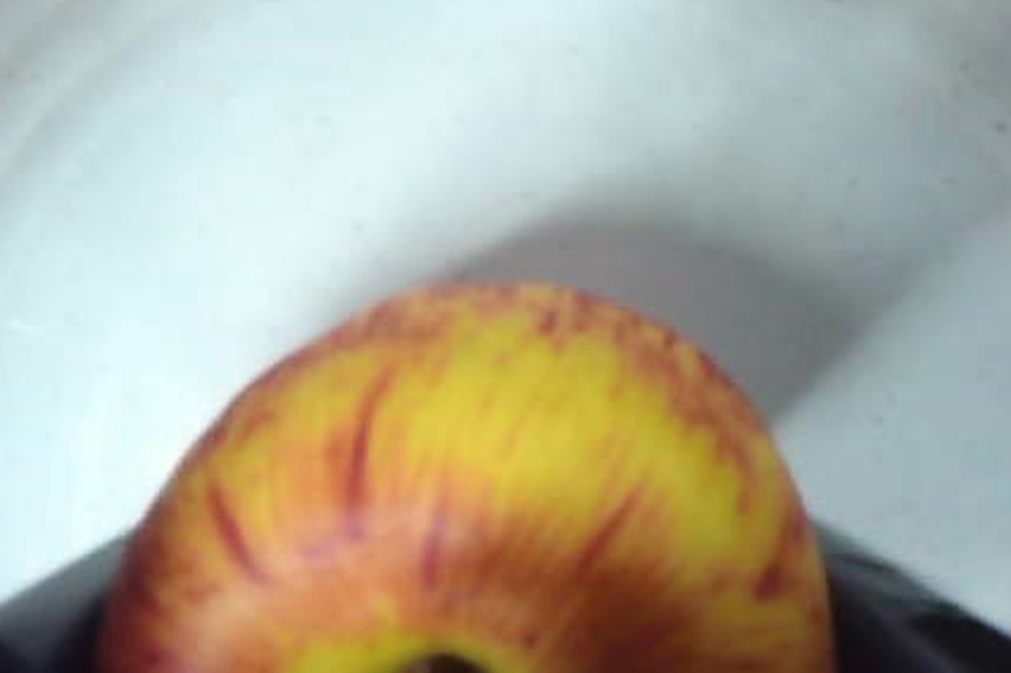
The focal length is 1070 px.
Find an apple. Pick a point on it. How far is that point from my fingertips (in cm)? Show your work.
Where the fingertips would meet: at (481, 529), depth ≈ 13.4 cm
Apple: at (488, 552), depth ≈ 8.2 cm
Forward = object depth − fingertip depth = 8.2 − 13.4 = -5.2 cm
Right of the fingertips ≈ 0.1 cm
Down from the fingertips ≈ -0.8 cm
Straight-line distance = √(forward² + right² + down²) = √((-5.2)² + 0.1² + (-0.8)²) = 5.3 cm
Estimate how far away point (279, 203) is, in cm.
13.6
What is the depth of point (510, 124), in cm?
13.5
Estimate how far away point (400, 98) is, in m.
0.135
